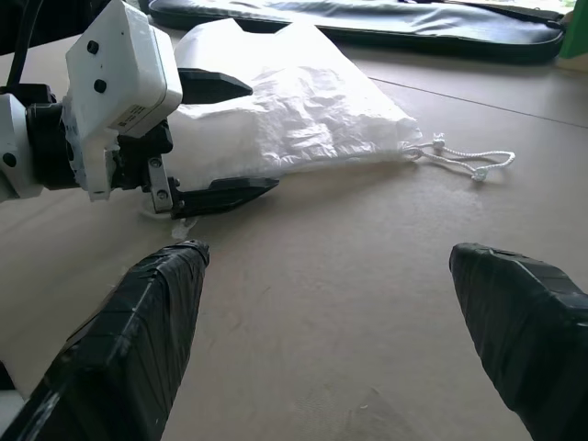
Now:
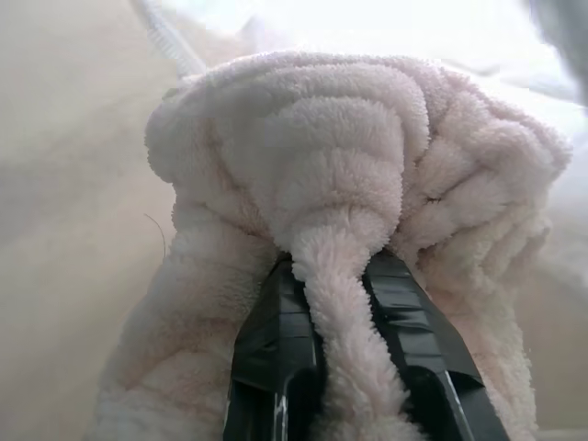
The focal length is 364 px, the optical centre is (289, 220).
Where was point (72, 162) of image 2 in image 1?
hidden
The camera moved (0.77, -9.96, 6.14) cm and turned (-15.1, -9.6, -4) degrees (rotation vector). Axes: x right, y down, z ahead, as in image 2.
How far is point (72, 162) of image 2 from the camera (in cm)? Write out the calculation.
Match in image 1: hidden, so can't triangulate
Depth ≈ 23.5 cm
